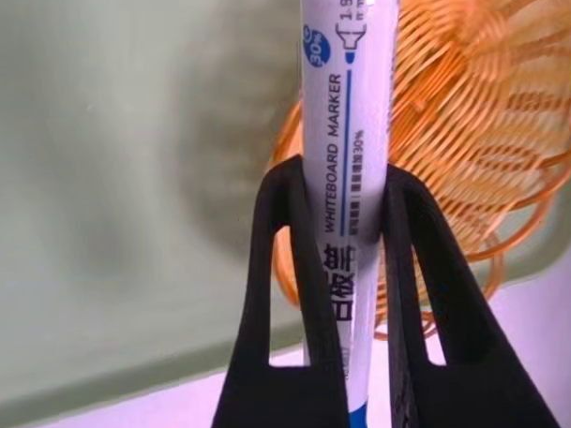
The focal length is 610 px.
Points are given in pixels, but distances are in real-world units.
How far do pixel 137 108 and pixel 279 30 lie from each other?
2.61 inches

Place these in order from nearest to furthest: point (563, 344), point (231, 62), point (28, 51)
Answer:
point (28, 51) → point (231, 62) → point (563, 344)

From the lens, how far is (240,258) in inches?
10.15

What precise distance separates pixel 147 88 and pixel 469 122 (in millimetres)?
138

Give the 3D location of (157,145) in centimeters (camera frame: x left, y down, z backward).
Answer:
(5.0, -2.7, -23.8)

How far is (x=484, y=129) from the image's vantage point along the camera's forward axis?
26.3 centimetres

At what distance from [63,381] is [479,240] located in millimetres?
177

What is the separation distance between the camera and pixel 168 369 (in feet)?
0.835

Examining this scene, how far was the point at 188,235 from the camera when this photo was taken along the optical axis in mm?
249

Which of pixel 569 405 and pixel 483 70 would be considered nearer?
pixel 483 70

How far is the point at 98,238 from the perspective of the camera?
0.777ft

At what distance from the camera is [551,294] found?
0.321 metres

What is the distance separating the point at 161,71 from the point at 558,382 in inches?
10.55

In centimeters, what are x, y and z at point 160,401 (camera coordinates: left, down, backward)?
(5.2, 7.9, -25.7)

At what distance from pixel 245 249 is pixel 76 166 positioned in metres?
0.076

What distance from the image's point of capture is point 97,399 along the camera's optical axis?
0.807 ft

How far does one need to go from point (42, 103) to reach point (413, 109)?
0.148 meters

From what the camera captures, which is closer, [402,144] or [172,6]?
[172,6]

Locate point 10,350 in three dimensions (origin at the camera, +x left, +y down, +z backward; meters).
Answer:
(0.105, 0.052, -0.233)

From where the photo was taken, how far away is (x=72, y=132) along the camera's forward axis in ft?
0.746

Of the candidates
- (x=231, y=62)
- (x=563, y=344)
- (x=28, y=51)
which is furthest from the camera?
(x=563, y=344)

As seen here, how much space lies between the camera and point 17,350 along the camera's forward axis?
0.767 feet

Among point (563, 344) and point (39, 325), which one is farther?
point (563, 344)
